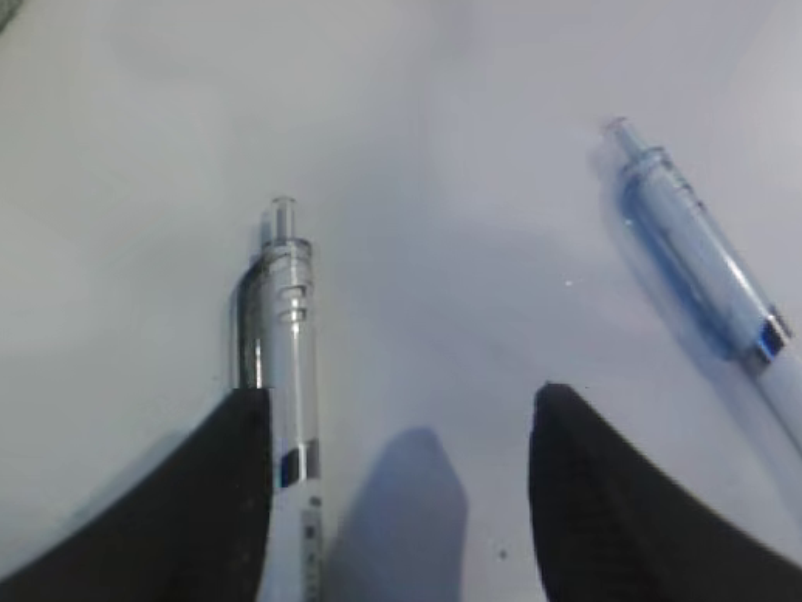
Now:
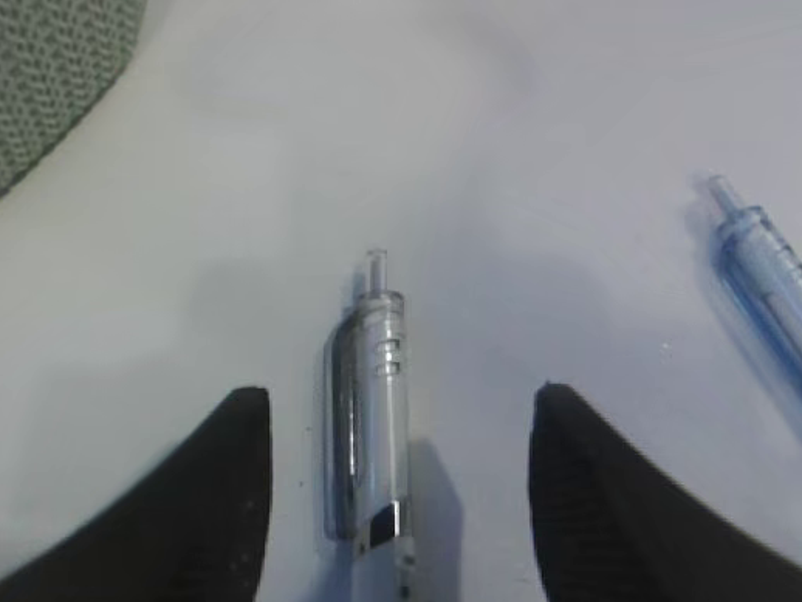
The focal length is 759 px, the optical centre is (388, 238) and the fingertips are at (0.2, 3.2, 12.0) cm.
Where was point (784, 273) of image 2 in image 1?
[683, 210]
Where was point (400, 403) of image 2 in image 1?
[306, 348]
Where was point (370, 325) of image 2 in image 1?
[275, 272]
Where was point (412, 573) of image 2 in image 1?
[318, 513]
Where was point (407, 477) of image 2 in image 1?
[314, 421]
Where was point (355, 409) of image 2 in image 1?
[261, 356]
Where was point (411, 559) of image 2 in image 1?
[317, 500]
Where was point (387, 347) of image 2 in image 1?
[293, 293]
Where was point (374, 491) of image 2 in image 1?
[281, 435]
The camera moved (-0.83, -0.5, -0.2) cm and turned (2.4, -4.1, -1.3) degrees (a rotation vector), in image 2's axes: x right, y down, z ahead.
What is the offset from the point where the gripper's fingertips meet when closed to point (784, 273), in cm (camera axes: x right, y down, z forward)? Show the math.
In image 1: (683, 210)
Lens distortion: small, but there's too little parallax to triangulate reliably
Estimated depth ≈ 16.6 cm
Right of the camera = (x - centre x) · depth / focal length = (784 - 388) · 16.6 / 759 = 8.7 cm
Down from the camera = (y - centre y) · depth / focal length = (273 - 238) · 16.6 / 759 = 0.8 cm
From the fingertips = (right, down, depth) - fingertips = (8.7, 0.8, 16.6) - (0.2, 3.2, 12.0) = (8.5, -2.4, 4.6) cm
Between the fingers? no
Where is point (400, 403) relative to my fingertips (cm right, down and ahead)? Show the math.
In image 1: (306, 348)
Lens distortion: small
With the camera's turn undone = (306, 348) rotated by (-2.4, 4.1, 1.3) degrees = (357, 379)
Disparity in x = 357 - 400 = -43 px
Pixels from centre = 357 - 388 = -31 px
Depth = (focal length · move right - pixels from centre · move ahead) / disparity = (759 · (-0.83) - (-31) · (-0.2)) / (-43) = (-629.97 - 6.2) / (-43) = -636.17 / (-43) = 14.8 cm
Right of the camera = (x - centre x) · depth / focal length = (400 - 388) · 14.8 / 759 = 0.2 cm
Down from the camera = (y - centre y) · depth / focal length = (403 - 238) · 14.8 / 759 = 3.2 cm
From the fingertips = (right, down, depth) - fingertips = (0.2, 3.2, 14.8) - (0.2, 3.2, 12.0) = (0.0, 0.0, 2.8) cm
Between the fingers? no
